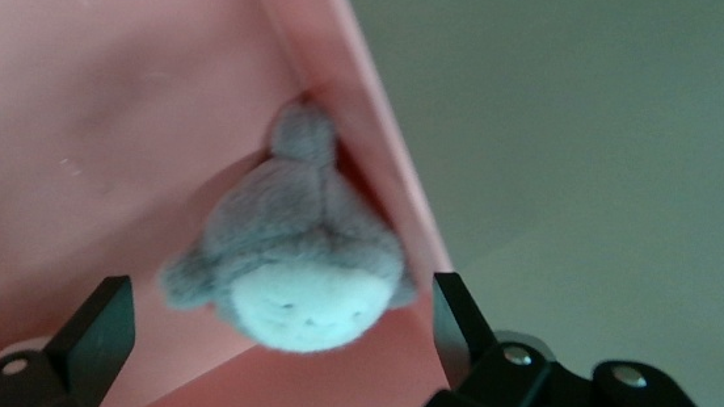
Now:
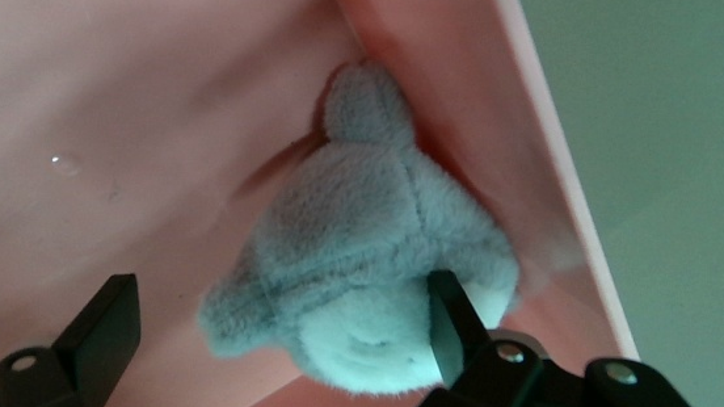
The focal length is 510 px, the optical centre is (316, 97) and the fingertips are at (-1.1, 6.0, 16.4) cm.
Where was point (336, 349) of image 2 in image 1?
[256, 309]
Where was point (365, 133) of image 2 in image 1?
[295, 152]
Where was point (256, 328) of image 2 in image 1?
[199, 289]
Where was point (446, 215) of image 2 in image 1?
[343, 217]
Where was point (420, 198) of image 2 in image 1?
[325, 203]
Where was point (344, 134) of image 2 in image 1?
[280, 152]
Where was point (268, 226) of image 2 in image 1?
[215, 216]
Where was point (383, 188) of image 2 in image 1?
[299, 192]
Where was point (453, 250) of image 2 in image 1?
[345, 242]
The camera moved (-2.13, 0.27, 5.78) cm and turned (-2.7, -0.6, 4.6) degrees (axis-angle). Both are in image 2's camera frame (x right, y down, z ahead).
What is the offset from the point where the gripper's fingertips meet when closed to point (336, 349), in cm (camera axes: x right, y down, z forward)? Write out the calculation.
Same point in image 1: (256, 309)
Lens distortion: small
Corrected for the turn = (256, 309) rotated by (2.7, 0.6, -4.6) degrees = (278, 285)
Shift in y = 285 - 349 = -64 px
Pixels from centre = 285 - 97 = 188 px
Depth = (focal length * move down - pixels from centre * move ahead) / shift = (510 * 0.27 - 188 * 5.78) / (-64) = (137.7 - 1086.64) / (-64) = -948.94 / (-64) = 14.8 cm
Right of the camera = (x - centre x) * depth / focal length = (336 - 316) * 14.8 / 510 = 0.6 cm
Down from the camera = (y - centre y) * depth / focal length = (349 - 97) * 14.8 / 510 = 7.3 cm
Offset = (right, down, depth) - fingertips = (0.6, 7.3, 14.8) - (-1.1, 6.0, 16.4) = (1.7, 1.3, -1.6) cm
Between the fingers? maybe
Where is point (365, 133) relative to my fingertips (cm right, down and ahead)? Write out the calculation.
Same point in image 1: (295, 152)
Lens distortion: small
Corrected for the turn = (295, 152) rotated by (2.7, 0.6, -4.6) degrees = (304, 129)
Shift in x = 304 - 365 = -61 px
Pixels from centre = 304 - 316 = -12 px
Depth = (focal length * move right - pixels from centre * move ahead) / shift = (510 * (-2.13) - (-12) * 5.78) / (-61) = (-1086.3 - (-69.36)) / (-61) = -1016.94 / (-61) = 16.7 cm
Right of the camera = (x - centre x) * depth / focal length = (365 - 316) * 16.7 / 510 = 1.6 cm
Down from the camera = (y - centre y) * depth / focal length = (133 - 97) * 16.7 / 510 = 1.2 cm
Offset = (right, down, depth) - fingertips = (1.6, 1.2, 16.7) - (-1.1, 6.0, 16.4) = (2.7, -4.8, 0.3) cm
Between the fingers? no
